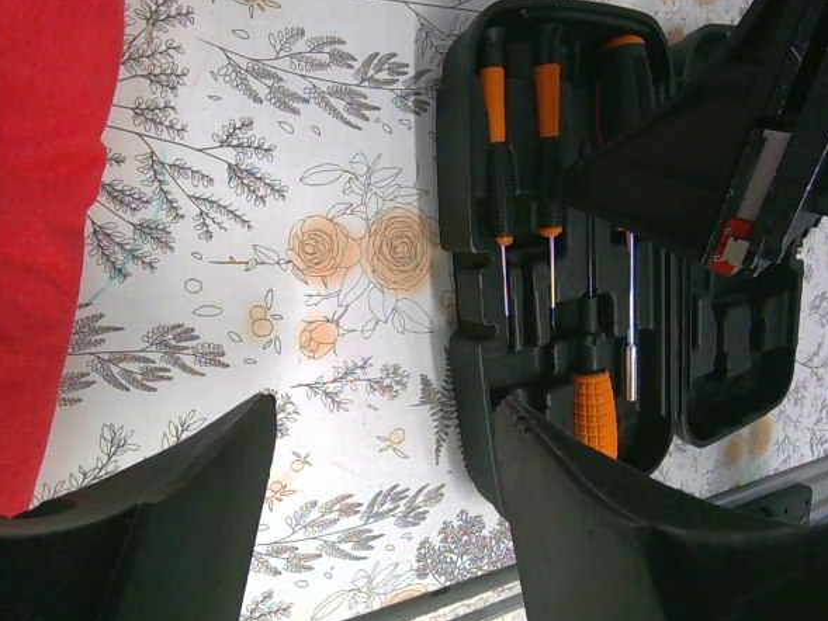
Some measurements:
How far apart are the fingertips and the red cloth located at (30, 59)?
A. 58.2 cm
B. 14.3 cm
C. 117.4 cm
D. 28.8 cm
B.
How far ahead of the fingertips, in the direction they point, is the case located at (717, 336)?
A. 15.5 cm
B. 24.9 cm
A.
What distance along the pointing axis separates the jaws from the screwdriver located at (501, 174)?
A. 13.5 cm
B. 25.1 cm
A.
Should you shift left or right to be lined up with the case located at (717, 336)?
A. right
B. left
A.
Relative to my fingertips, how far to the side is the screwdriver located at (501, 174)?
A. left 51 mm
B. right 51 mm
B.
